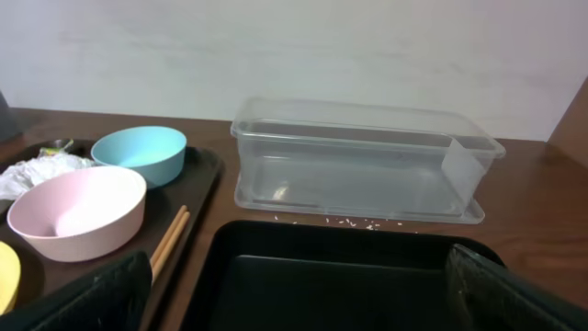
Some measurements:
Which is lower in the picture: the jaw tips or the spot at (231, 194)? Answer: the jaw tips
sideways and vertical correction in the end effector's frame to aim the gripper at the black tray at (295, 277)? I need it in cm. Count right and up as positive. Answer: 0.3, -15.1
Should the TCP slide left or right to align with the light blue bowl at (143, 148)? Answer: left
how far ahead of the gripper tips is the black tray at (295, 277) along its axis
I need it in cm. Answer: 14.9
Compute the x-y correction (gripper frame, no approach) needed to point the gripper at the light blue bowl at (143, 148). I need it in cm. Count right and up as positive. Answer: -22.6, -9.4
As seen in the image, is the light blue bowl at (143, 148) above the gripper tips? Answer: yes
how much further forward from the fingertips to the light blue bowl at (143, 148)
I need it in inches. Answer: 13.6
